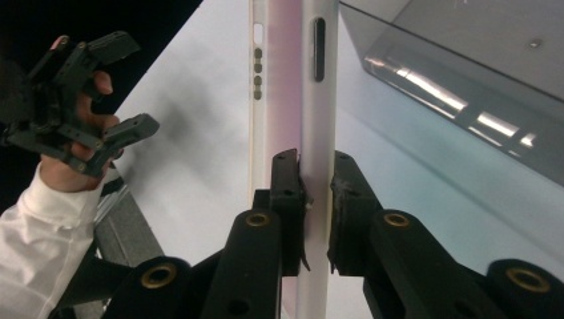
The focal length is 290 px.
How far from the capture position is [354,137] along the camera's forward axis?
26.7 centimetres

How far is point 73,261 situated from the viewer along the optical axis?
35.3 centimetres

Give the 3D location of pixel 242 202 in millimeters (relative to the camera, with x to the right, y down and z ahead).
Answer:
(-41, 46, 303)

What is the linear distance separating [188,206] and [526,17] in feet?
1.188

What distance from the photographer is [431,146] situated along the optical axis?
236mm

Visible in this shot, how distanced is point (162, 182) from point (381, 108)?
271 mm

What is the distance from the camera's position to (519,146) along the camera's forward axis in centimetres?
20.9

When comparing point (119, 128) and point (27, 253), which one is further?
point (27, 253)

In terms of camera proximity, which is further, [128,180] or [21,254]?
[128,180]

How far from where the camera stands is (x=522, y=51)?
22.4 centimetres

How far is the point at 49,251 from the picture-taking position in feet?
1.095

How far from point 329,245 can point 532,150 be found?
8.14 inches

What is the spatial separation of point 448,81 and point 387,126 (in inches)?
2.42

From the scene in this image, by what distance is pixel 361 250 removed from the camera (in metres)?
0.078

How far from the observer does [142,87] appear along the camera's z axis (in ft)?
1.421

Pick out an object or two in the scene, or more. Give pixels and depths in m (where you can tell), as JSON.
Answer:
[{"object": "box", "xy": [479, 80], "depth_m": 0.232}, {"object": "phone", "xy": [293, 80]}]

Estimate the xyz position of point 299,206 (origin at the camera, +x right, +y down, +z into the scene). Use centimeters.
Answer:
(0.5, 1.3, 7.9)

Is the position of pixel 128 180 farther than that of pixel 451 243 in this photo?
Yes
